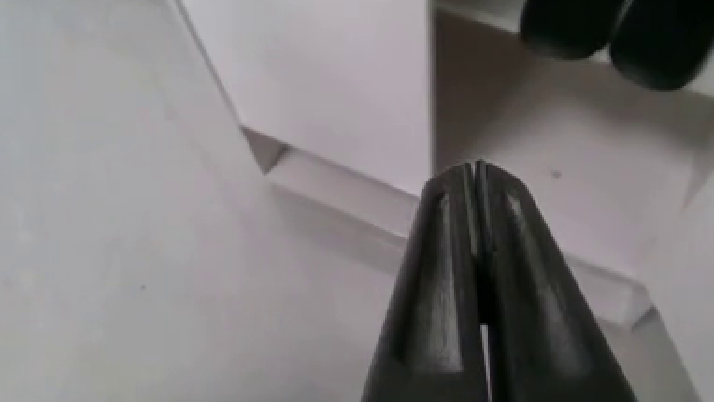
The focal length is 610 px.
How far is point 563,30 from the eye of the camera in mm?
529

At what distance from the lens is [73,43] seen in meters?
1.20

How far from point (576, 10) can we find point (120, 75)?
872 millimetres

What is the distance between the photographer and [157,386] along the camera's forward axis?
87.8 cm

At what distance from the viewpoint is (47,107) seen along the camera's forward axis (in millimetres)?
1144

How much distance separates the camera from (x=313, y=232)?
3.079ft

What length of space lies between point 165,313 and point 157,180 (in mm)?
229

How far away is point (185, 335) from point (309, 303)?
18.1cm

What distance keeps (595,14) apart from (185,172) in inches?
27.99

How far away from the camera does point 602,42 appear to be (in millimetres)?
522

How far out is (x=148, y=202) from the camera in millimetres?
1015

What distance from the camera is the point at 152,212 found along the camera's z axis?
39.56 inches

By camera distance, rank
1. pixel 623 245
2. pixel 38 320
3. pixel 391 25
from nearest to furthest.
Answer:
pixel 391 25, pixel 623 245, pixel 38 320

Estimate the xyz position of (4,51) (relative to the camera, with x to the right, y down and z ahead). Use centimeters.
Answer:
(-65.2, -27.9, 122.6)

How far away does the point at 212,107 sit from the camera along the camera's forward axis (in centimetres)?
108.0

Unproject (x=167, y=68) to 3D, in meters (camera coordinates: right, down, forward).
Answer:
(-0.333, -0.236, 1.137)

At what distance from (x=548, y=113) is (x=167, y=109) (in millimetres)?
653

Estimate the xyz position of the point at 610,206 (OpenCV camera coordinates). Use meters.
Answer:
(0.308, 0.006, 0.713)

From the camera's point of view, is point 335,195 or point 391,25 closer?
point 391,25

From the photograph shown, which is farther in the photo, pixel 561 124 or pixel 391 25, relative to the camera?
pixel 561 124

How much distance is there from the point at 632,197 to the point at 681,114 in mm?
141

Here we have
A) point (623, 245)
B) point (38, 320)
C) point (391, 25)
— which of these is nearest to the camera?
point (391, 25)
